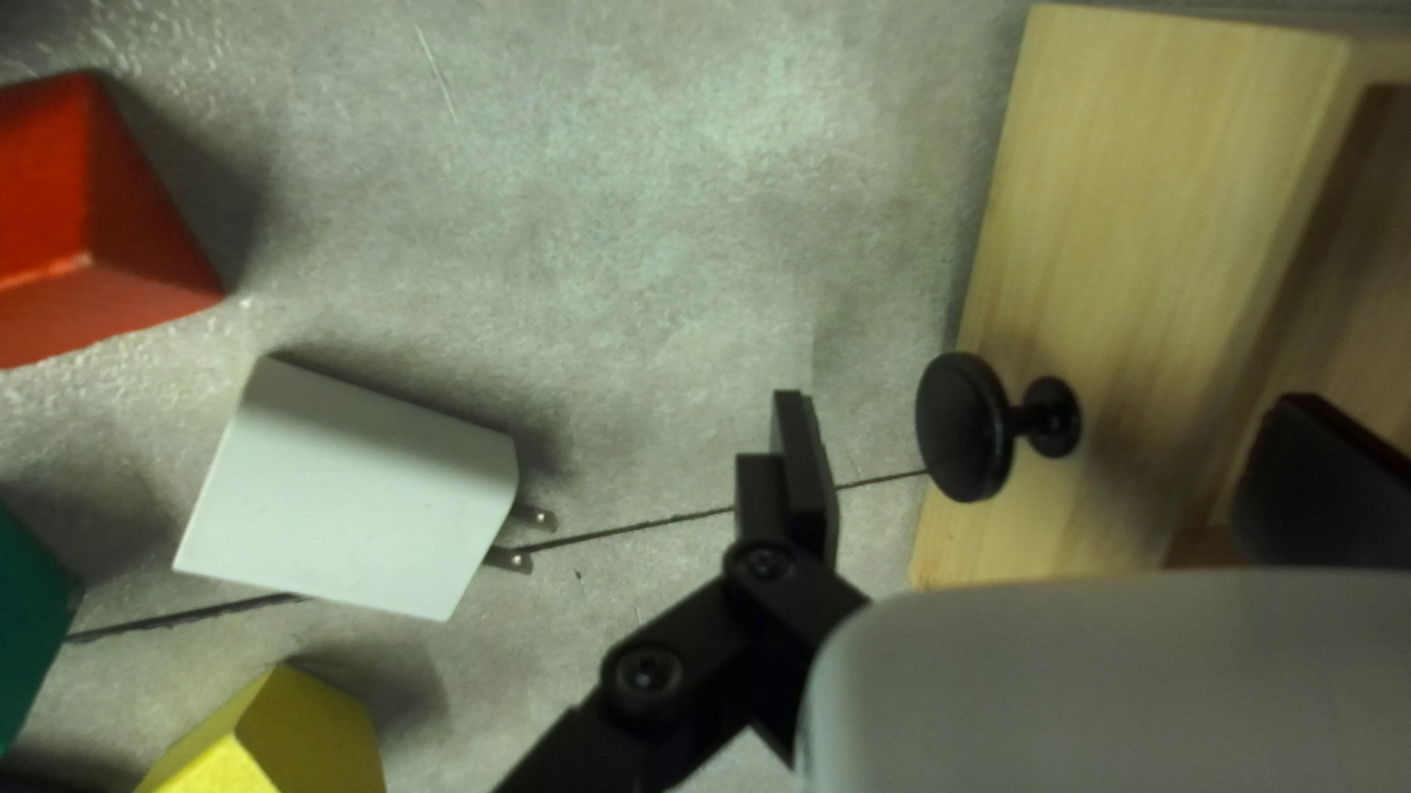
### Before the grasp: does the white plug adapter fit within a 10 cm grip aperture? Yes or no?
yes

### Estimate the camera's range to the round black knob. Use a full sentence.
The round black knob sits 16.4 cm from the camera.

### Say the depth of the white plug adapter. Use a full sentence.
Relative to the camera, the white plug adapter sits at a depth of 14.6 cm.

